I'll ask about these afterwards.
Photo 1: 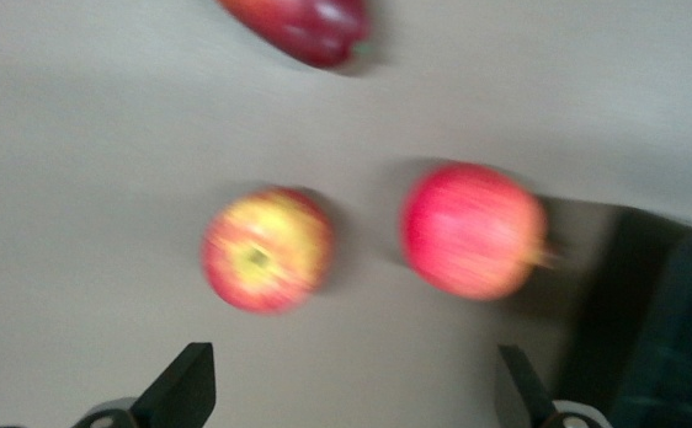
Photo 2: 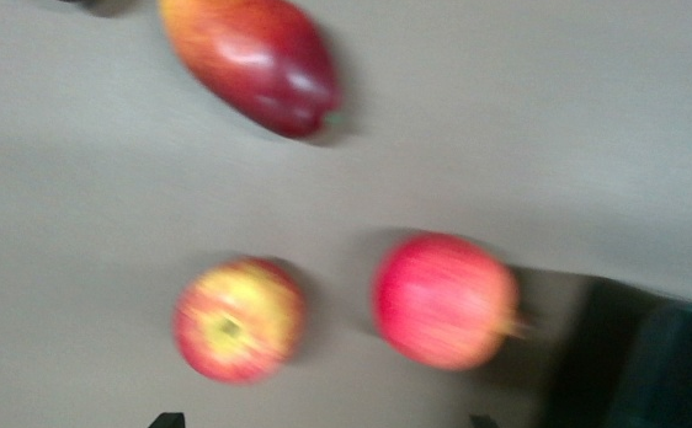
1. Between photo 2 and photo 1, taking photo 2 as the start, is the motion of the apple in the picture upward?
yes
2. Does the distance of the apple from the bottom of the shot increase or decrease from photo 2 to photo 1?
increase
